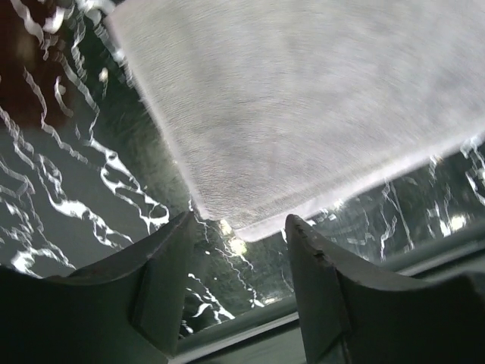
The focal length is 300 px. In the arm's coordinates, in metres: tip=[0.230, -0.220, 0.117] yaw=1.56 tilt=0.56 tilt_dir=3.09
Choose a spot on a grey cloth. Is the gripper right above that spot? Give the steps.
Grey cloth: at (289, 105)
Where the gripper would land: (237, 175)
Gap right in the image ~ 0.037 m
Gap up in the image ~ 0.053 m
Image right, in the arm's axes = (cos(yaw), sin(yaw)) = (cos(1.56), sin(1.56)) = (0.011, 1.000)
Image up, in the arm's axes = (-sin(yaw), cos(yaw)) = (-1.000, 0.011)
Move = gap right * image right + gap up * image up = 0.037 * (0.011, 1.000) + 0.053 * (-1.000, 0.011) = (-0.053, 0.038) m
New position = tip + move = (0.230, -0.220) + (-0.053, 0.038) = (0.177, -0.182) m
Distance to move = sqrt((-0.053)**2 + 0.038**2) = 0.065 m
Lined up (within 0.02 m)? 0.065 >= 0.02, so no
